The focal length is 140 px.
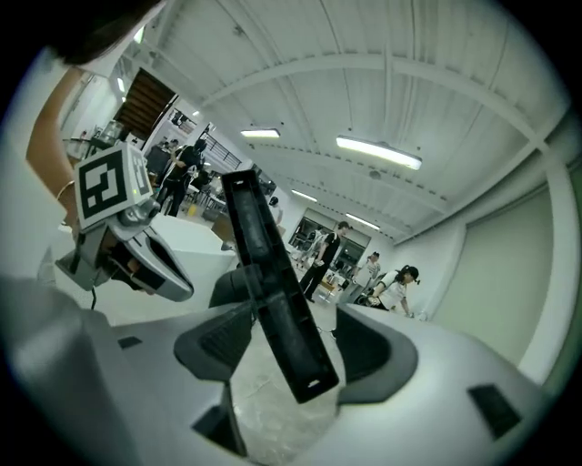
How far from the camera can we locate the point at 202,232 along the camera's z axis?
1448 millimetres

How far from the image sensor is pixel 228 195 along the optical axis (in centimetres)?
15.2

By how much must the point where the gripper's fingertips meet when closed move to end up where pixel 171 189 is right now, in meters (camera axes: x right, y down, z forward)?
(-1.753, -0.697, 1.470)

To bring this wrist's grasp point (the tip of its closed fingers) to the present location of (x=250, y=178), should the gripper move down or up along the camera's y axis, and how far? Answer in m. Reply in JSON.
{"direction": "up", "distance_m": 0.122}

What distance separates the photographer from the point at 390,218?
141.88 inches

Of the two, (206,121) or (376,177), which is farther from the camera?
(206,121)

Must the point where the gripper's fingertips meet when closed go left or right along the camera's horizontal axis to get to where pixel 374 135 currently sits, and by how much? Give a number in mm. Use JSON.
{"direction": "right", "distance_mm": 1212}

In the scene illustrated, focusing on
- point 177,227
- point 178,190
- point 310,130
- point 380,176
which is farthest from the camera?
point 310,130

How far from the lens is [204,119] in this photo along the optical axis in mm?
2656

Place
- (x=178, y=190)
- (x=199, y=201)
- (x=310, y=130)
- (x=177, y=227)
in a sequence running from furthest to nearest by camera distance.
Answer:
1. (x=199, y=201)
2. (x=310, y=130)
3. (x=178, y=190)
4. (x=177, y=227)

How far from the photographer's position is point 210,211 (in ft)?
13.75

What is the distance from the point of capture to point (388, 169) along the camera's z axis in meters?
2.05

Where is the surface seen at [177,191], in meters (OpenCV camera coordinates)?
(-1.682, -0.623, 1.636)

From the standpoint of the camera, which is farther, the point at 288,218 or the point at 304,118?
the point at 288,218

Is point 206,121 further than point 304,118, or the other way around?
point 206,121

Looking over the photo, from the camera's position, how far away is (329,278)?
3140 mm

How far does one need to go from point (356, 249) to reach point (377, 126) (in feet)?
13.09

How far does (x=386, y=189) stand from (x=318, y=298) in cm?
289.1

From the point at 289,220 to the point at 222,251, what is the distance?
3.78 metres

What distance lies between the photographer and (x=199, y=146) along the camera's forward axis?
1.57m

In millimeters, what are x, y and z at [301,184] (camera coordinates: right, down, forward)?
(346, -1809, 4845)

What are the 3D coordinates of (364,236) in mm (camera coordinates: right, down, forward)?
(2608, 86, 4629)

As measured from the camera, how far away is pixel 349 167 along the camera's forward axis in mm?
2492

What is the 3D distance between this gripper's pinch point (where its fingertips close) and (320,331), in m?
2.18

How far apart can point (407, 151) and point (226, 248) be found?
273.1cm

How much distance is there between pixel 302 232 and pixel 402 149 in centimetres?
376.4

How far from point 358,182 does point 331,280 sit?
8.019ft
